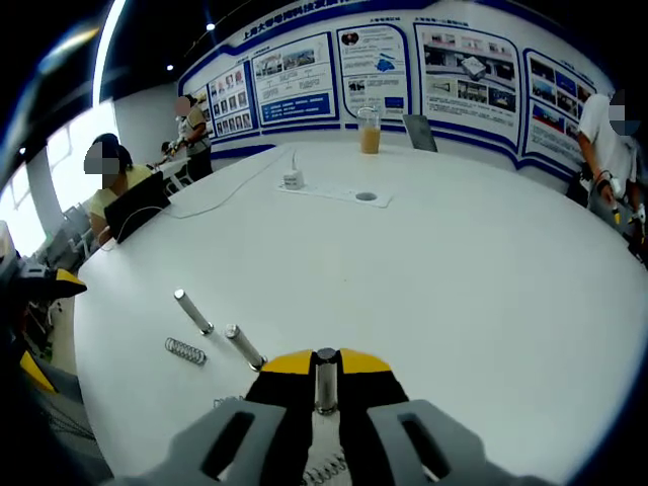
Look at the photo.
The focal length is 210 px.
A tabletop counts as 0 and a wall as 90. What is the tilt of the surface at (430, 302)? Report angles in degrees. 0°
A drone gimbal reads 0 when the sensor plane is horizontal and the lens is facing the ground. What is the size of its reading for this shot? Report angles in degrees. 54°
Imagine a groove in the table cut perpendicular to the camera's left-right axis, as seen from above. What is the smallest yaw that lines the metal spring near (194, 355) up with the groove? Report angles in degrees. 76°
